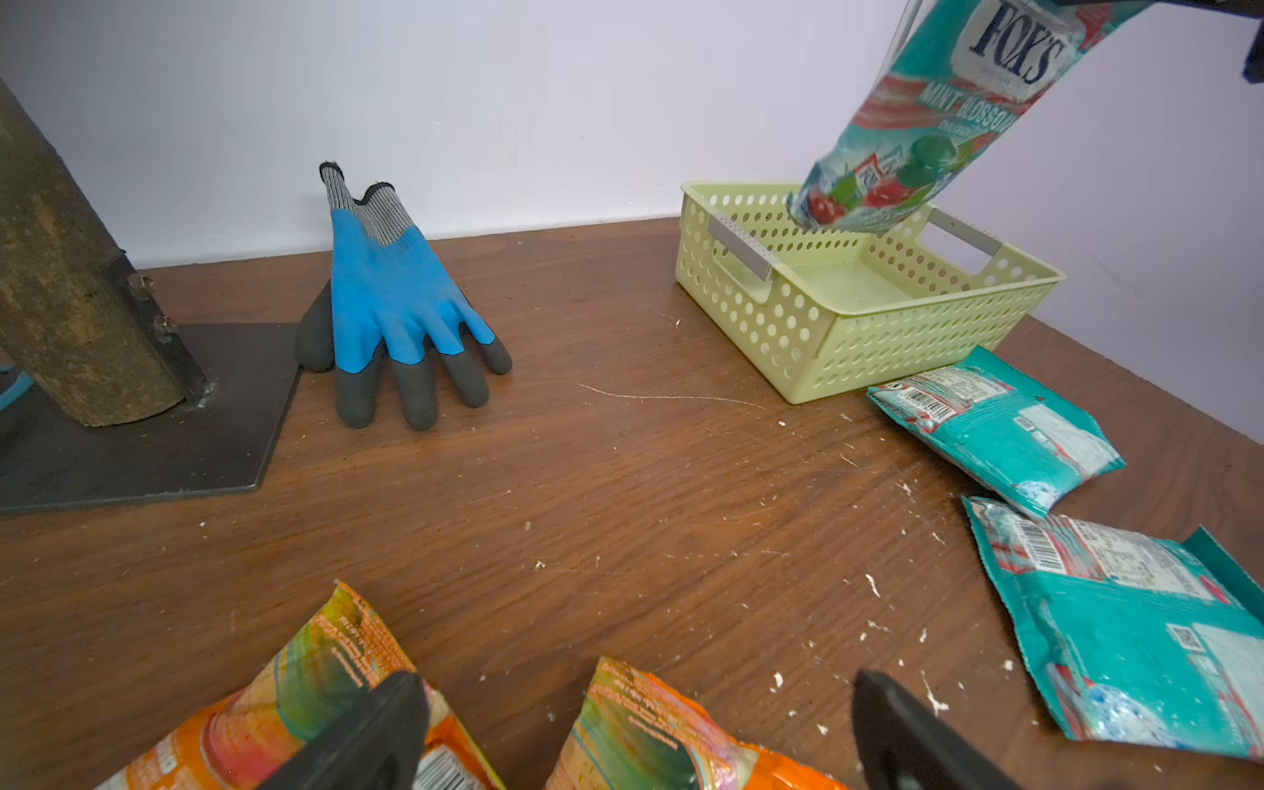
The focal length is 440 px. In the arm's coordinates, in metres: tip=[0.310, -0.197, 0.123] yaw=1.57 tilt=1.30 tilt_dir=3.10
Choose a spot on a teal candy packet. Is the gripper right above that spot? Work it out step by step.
Teal candy packet: at (1134, 613)
Going straight down, the gripper lands at: (598, 779)
Error right in the picture ≈ 0.289 m
Error up in the picture ≈ 0.077 m
Picture right, in the arm's axes = (cos(yaw), sin(yaw)) = (cos(1.57), sin(1.57)) = (0.001, 1.000)
Picture up, in the arm's axes = (-sin(yaw), cos(yaw)) = (-1.000, 0.001)
Move = error right × picture right + error up × picture up = 0.289 × (0.001, 1.000) + 0.077 × (-1.000, 0.001) = (-0.077, 0.289) m
Target = tip + move = (0.310, -0.197) + (-0.077, 0.289) = (0.233, 0.092) m
Distance to move = √((-0.077)² + 0.289²) = 0.299 m
Lined up (within 0.02 m)? 0.299 ≥ 0.02, so no
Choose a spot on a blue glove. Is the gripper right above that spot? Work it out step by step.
Blue glove: at (392, 308)
Going straight down, the gripper lands at: (598, 779)
Error right in the picture ≈ -0.156 m
Error up in the picture ≈ 0.240 m
Picture right, in the arm's axes = (cos(yaw), sin(yaw)) = (cos(1.57), sin(1.57)) = (0.001, 1.000)
Picture up, in the arm's axes = (-sin(yaw), cos(yaw)) = (-1.000, 0.001)
Move = error right × picture right + error up × picture up = -0.156 × (0.001, 1.000) + 0.240 × (-1.000, 0.001) = (-0.240, -0.156) m
Target = tip + move = (0.310, -0.197) + (-0.240, -0.156) = (0.070, -0.353) m
Distance to move = √((-0.240)² + (-0.156)²) = 0.286 m
Lined up (within 0.02 m)? 0.286 ≥ 0.02, so no
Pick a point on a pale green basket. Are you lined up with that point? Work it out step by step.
Pale green basket: at (818, 316)
Going straight down, the gripper lands at: (598, 779)
Error right in the picture ≈ 0.129 m
Error up in the picture ≈ 0.227 m
Picture right, in the arm's axes = (cos(yaw), sin(yaw)) = (cos(1.57), sin(1.57)) = (0.001, 1.000)
Picture up, in the arm's axes = (-sin(yaw), cos(yaw)) = (-1.000, 0.001)
Move = error right × picture right + error up × picture up = 0.129 × (0.001, 1.000) + 0.227 × (-1.000, 0.001) = (-0.227, 0.129) m
Target = tip + move = (0.310, -0.197) + (-0.227, 0.129) = (0.083, -0.068) m
Distance to move = √((-0.227)² + 0.129²) = 0.261 m
Lined up (within 0.02 m)? 0.261 ≥ 0.02, so no
